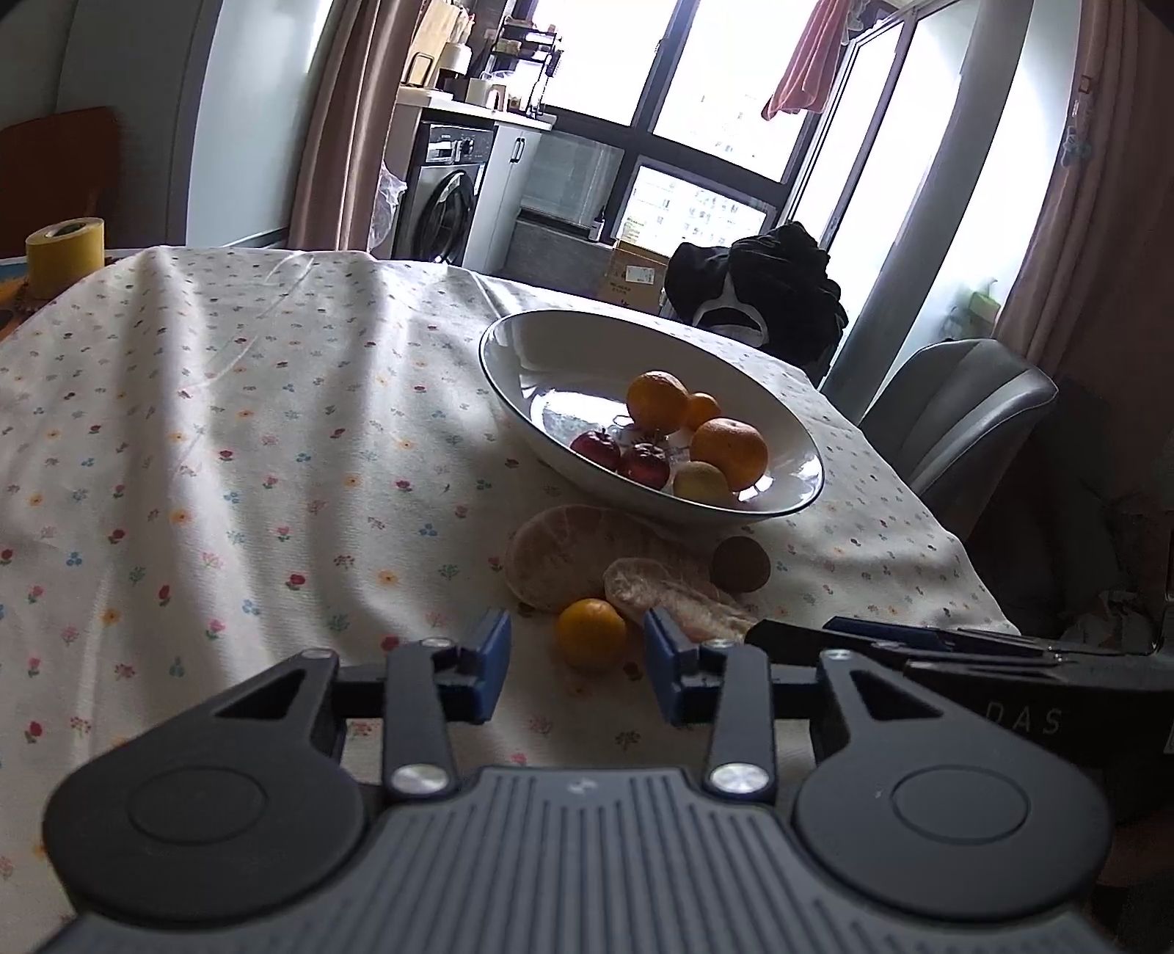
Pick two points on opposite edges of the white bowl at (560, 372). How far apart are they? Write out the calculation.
Actual span ≈ 18.9 cm
Opposite edges: (481, 338), (809, 503)
Apparent span = sqrt((809 - 481)^2 + (503 - 338)^2) = 367 px
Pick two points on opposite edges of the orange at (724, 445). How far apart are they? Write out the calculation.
Actual span ≈ 4.2 cm
Opposite edges: (701, 426), (762, 475)
Apparent span = sqrt((762 - 701)^2 + (475 - 426)^2) = 78 px
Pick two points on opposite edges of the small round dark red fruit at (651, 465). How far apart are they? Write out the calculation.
Actual span ≈ 2.5 cm
Opposite edges: (623, 453), (670, 474)
Apparent span = sqrt((670 - 623)^2 + (474 - 453)^2) = 51 px
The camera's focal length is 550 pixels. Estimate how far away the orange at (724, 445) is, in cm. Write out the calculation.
Depth = focal length * actual span / apparent span = 550 * 4.2 / 78 = 29.6 cm
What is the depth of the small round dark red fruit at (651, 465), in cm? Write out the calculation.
Depth = focal length * actual span / apparent span = 550 * 2.5 / 51 = 27.0 cm
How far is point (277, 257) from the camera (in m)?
0.40
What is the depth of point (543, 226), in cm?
258.6
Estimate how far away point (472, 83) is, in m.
1.50
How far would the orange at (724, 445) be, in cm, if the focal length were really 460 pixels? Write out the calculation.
Depth = focal length * actual span / apparent span = 460 * 4.2 / 78 = 24.8 cm
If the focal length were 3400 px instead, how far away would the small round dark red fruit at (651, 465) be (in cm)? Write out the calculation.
Depth = focal length * actual span / apparent span = 3400 * 2.5 / 51 = 166.7 cm
